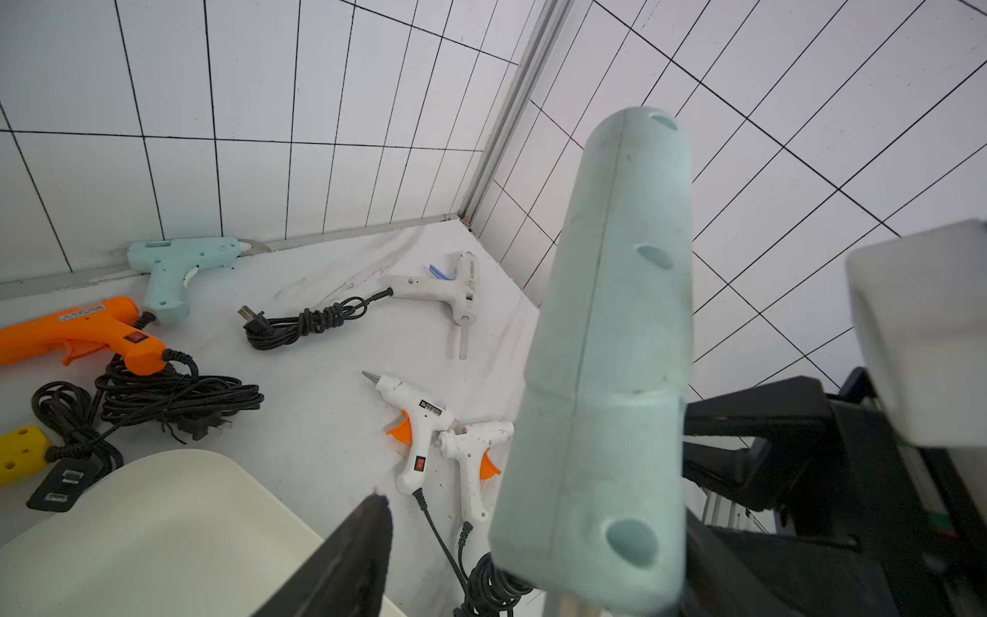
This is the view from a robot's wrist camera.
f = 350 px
Distance from the fingertips to the larger white glue gun at (x=426, y=416): 13.8 in.
